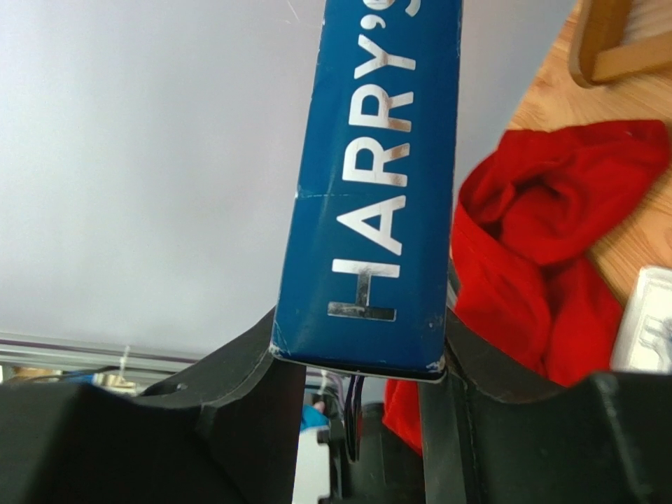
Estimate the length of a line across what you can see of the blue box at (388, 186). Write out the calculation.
Real size ≈ 3.0 cm
Endpoints: (298, 182), (451, 190)
Size in the image = √((451 - 298)² + (190 - 182)²) = 153 px
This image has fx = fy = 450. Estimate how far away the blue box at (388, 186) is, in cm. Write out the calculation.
Distance = focal length × real size / size in the image = 450 × 3.0 / 153 = 8.8 cm
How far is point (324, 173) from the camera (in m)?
0.088
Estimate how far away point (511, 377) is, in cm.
7.7
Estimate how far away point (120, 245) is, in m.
0.547
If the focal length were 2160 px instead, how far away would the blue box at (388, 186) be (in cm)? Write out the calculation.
Distance = focal length × real size / size in the image = 2160 × 3.0 / 153 = 42.4 cm
